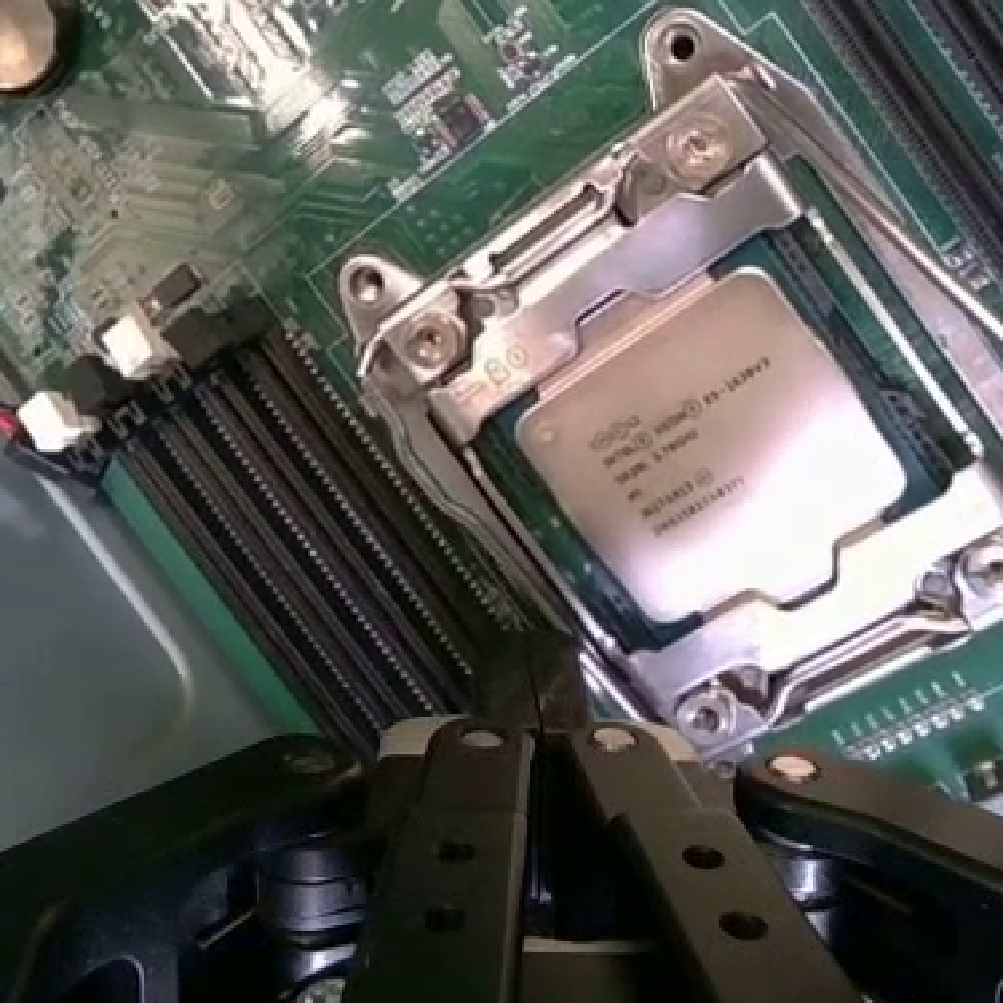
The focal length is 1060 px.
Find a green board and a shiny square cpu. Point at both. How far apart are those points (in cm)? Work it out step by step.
Green board: pixel (391, 30), depth ≈ 15.2 cm
Shiny square cpu: pixel (747, 453), depth ≈ 14.5 cm
Gap across the image ≈ 7.8 cm
Depth gap = 15.2 − 14.5 = 0.7 cm
Straight-line distance = √(gap across the image² + depth gap²) = √(7.8² + 0.7²) = 7.8 cm
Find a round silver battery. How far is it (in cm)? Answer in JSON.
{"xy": [9, 25], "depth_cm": 16.2}
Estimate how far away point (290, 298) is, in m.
0.167
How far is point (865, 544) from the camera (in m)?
0.145
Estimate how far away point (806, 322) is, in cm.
14.0
